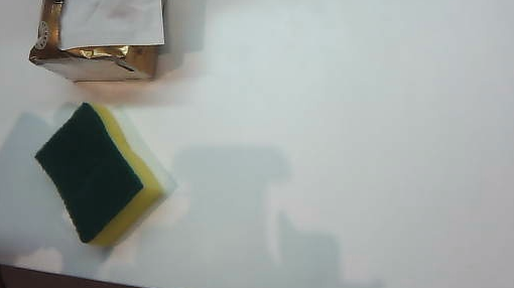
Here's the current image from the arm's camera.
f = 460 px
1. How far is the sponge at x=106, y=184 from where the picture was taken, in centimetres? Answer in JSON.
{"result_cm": 37.2}
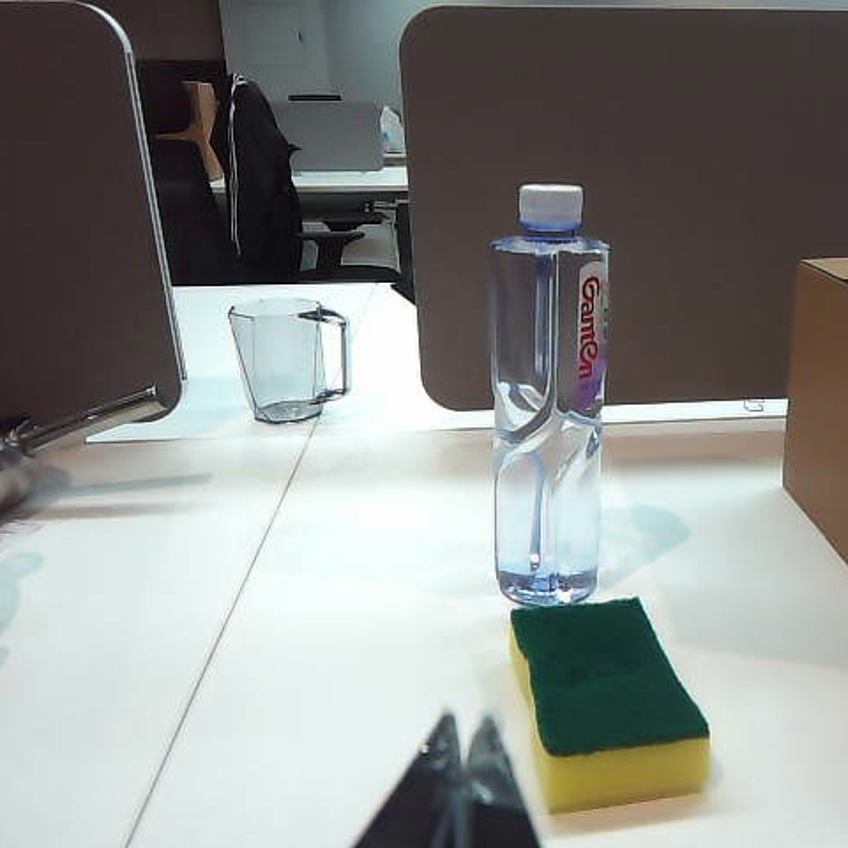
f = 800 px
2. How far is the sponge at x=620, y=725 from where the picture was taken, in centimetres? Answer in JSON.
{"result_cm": 33.3}
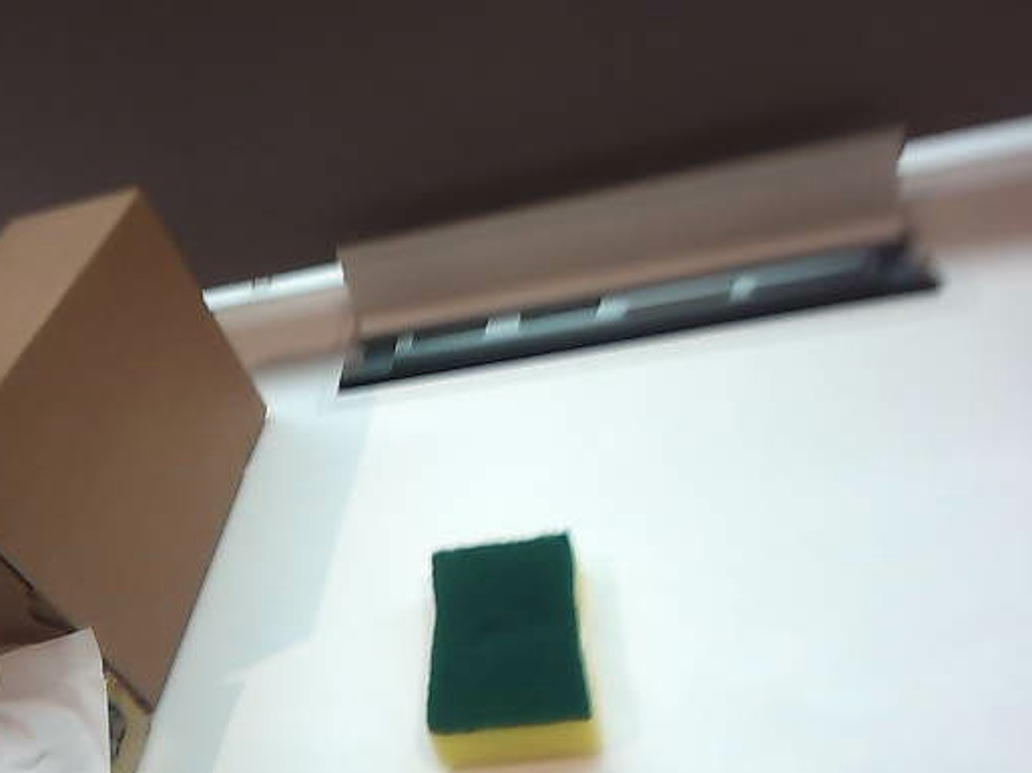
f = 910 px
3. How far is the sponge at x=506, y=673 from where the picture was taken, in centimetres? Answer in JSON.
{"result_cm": 39.2}
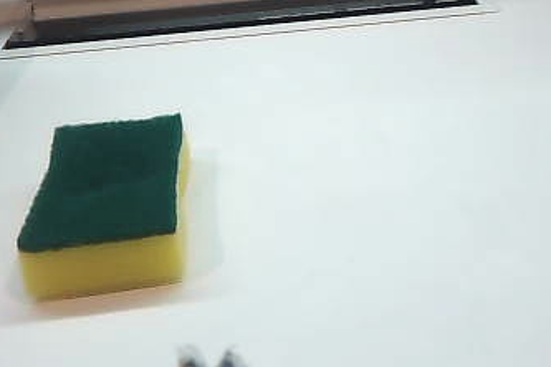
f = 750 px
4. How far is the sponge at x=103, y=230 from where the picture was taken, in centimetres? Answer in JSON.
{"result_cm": 33.2}
